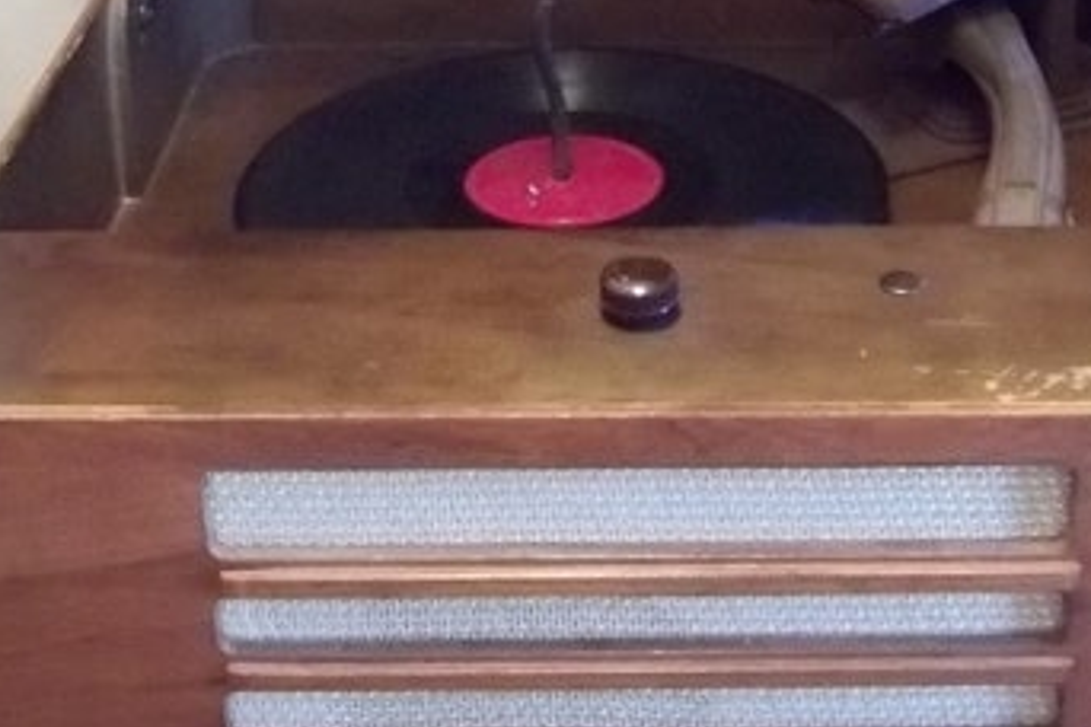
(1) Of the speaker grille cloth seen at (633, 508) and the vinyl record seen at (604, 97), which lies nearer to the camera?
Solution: Closer: the speaker grille cloth
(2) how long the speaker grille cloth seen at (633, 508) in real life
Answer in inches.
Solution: That's around 9.8 inches.
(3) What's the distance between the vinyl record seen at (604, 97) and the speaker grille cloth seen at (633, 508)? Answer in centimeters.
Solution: My estimate is 33.8 centimeters.
